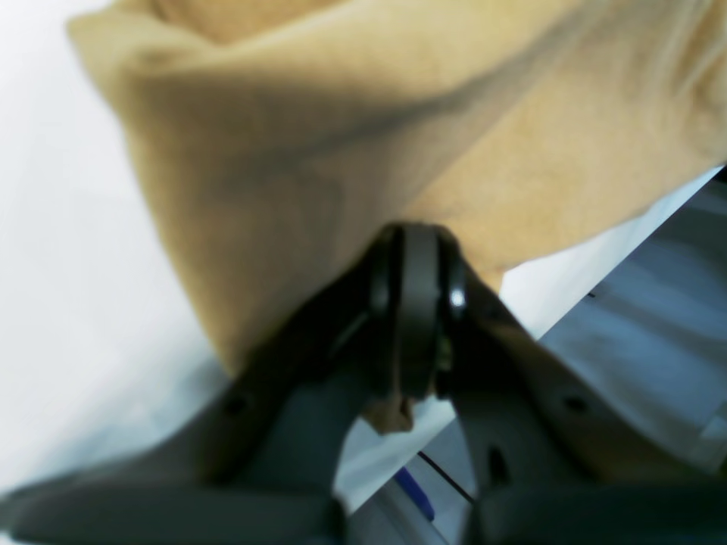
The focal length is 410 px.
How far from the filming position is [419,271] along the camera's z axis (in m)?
0.09

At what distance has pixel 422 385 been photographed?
0.326 feet

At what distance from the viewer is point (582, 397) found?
6.2 centimetres

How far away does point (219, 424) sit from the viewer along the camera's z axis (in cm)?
6.3

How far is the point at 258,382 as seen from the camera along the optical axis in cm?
7.1

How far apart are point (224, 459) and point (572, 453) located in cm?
4.6

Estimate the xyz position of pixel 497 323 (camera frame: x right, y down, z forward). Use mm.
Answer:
(27, 10, 81)

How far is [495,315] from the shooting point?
8.4 centimetres

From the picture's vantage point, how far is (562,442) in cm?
5.4

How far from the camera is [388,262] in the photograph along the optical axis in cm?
9.5

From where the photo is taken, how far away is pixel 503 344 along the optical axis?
74 mm

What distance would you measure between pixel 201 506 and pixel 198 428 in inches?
0.86

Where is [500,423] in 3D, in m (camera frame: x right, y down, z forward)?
(0.026, 0.028, 0.073)

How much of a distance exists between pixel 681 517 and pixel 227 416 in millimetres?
59

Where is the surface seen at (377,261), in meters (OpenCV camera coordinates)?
(0.004, -0.003, 0.095)

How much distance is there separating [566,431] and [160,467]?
55mm

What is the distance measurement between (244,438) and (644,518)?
0.05 m
